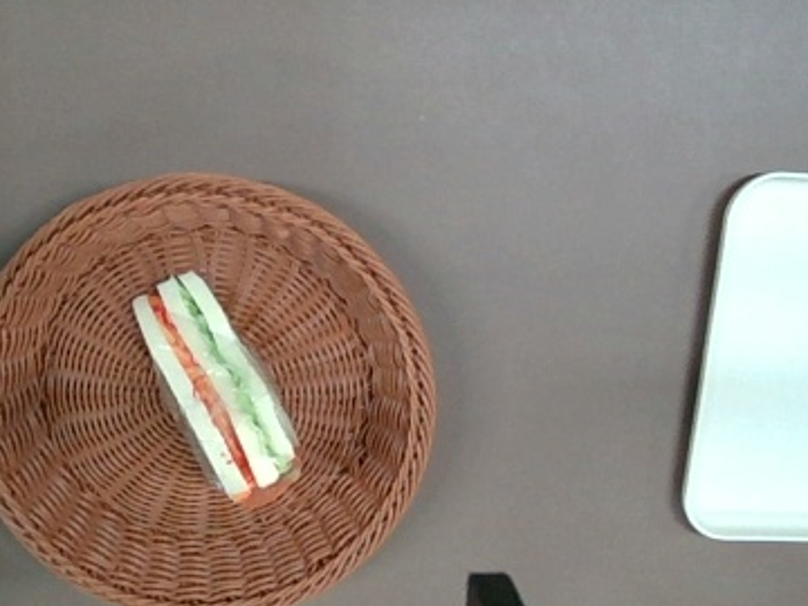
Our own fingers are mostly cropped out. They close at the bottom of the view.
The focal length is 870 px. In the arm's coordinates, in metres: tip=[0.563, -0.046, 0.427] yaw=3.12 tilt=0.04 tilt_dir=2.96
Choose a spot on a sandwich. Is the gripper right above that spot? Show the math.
Sandwich: pixel (216, 387)
Where the gripper would land: (281, 272)
Error right in the image ~ -0.039 m
Error up in the image ~ -0.057 m
Image right, in the arm's axes = (cos(yaw), sin(yaw)) = (cos(3.12), sin(3.12)) = (-1.000, 0.022)
Image up, in the arm's axes = (-sin(yaw), cos(yaw)) = (-0.022, -1.000)
Move = error right * image right + error up * image up = -0.039 * (-1.000, 0.022) + (-0.057) * (-0.022, -1.000) = (0.040, 0.056) m
Goal = tip + move = (0.563, -0.046) + (0.040, 0.056) = (0.603, 0.010) m
Length of the move = sqrt(0.040**2 + 0.056**2) = 0.069 m
Lined up (within 0.02 m)? 0.069 >= 0.02, so no
